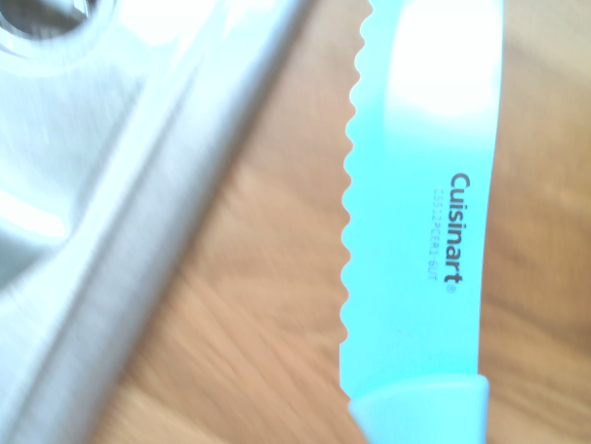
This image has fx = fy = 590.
- I want to know how far the point at (271, 60) is from the point at (16, 279). [m] Tell me briefly.
- The straight-line distance between the point at (271, 60) and the point at (16, 279) is 0.140 metres.
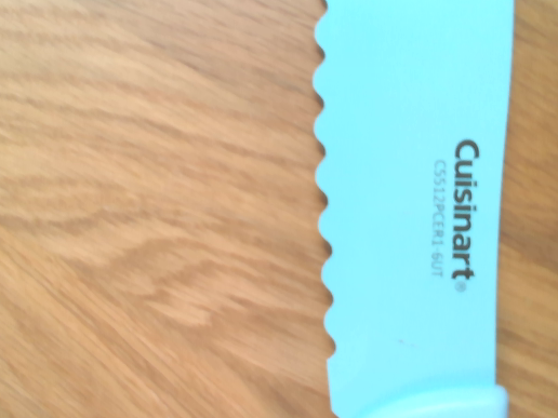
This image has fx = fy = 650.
- I want to know how far the point at (187, 4) is from the point at (515, 321). [m] Tell me briefly.
- The straight-line distance between the point at (187, 4) and the point at (515, 321) is 0.100 metres.
